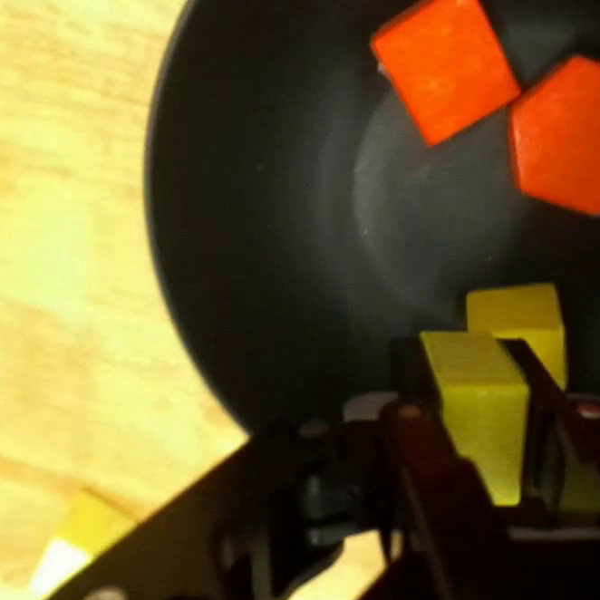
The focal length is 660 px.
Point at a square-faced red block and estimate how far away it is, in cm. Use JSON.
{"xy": [446, 72], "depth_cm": 17.1}
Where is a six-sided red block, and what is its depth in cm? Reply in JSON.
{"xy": [588, 137], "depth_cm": 17.2}
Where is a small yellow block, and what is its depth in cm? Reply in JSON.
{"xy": [483, 430], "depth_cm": 13.8}
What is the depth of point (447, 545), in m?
0.083
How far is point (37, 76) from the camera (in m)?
0.217
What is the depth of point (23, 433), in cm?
27.6
